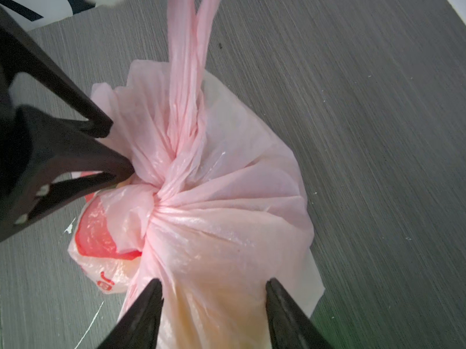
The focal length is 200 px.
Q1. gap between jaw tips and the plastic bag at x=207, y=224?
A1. 3cm

